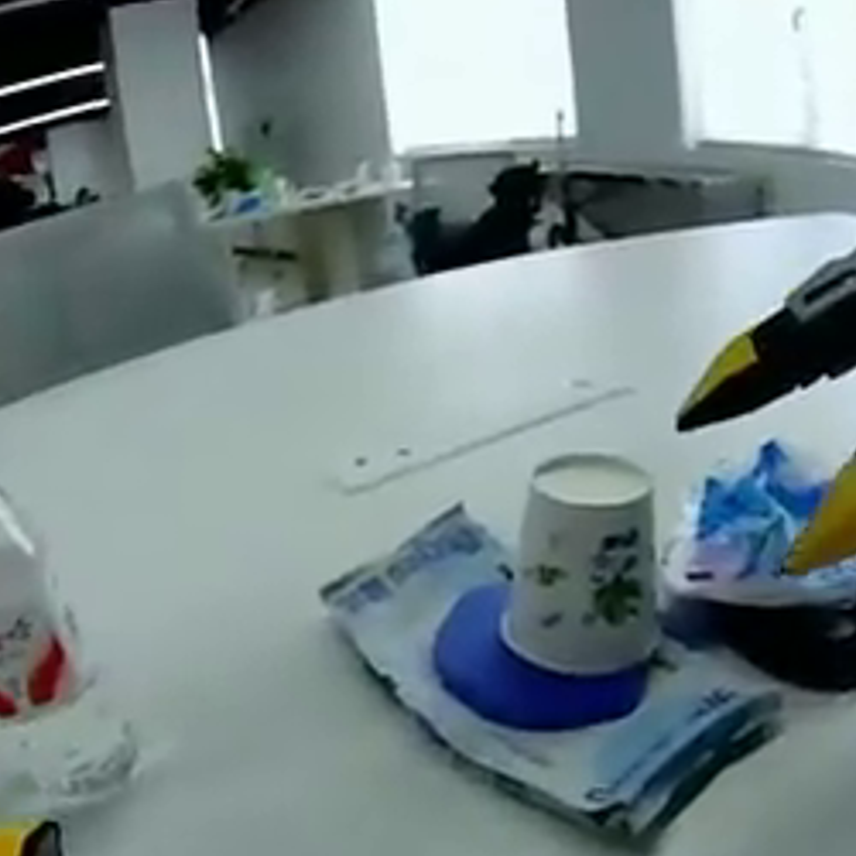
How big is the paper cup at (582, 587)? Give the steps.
True size ≈ 9.5 cm
Opposite edges: (582, 457), (582, 676)
Apparent size = 676 − 457 = 219 px
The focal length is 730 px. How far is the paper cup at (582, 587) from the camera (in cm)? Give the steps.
Depth = focal length × true size ÷ apparent size = 730 × 9.5 ÷ 219 = 31.7 cm
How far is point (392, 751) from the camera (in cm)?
30.3
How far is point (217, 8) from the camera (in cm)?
498.5
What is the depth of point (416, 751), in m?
0.301
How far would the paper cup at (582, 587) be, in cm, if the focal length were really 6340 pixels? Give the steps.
Depth = focal length × true size ÷ apparent size = 6340 × 9.5 ÷ 219 = 275.0 cm
